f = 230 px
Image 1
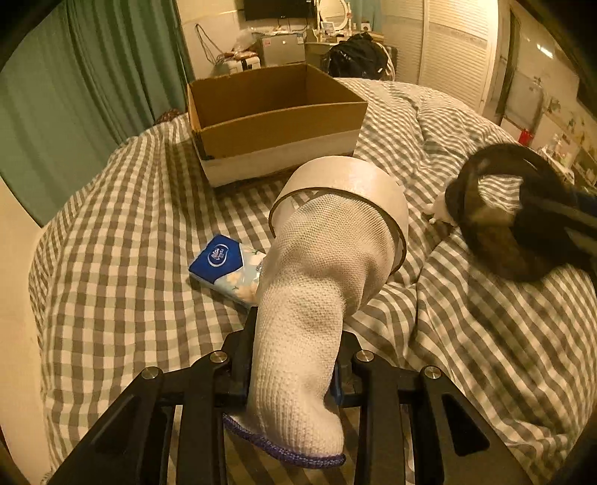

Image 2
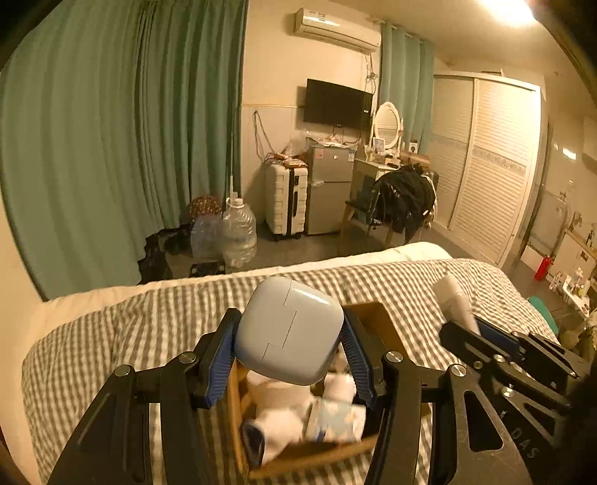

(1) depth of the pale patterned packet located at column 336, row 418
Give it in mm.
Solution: 221
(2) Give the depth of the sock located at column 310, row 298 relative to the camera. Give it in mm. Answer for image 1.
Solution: 81
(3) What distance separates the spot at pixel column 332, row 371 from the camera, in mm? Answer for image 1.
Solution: 73
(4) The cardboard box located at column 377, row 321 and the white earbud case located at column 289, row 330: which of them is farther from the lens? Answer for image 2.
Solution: cardboard box
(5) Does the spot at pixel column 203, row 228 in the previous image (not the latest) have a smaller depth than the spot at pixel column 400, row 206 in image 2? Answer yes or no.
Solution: Yes
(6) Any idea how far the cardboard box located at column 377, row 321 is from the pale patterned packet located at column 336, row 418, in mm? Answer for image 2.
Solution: 155
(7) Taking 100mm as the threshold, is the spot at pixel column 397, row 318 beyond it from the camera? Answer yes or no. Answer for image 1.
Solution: Yes
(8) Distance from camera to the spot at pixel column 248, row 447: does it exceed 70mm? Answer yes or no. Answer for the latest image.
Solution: Yes
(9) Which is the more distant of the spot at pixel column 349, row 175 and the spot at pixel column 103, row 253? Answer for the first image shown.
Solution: spot at pixel column 103, row 253
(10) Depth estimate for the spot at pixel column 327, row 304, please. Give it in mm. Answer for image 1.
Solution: 81
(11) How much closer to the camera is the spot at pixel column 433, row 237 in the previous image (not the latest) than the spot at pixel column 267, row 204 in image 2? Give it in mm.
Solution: 1799
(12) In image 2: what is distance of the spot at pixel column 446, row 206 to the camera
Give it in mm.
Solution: 2285
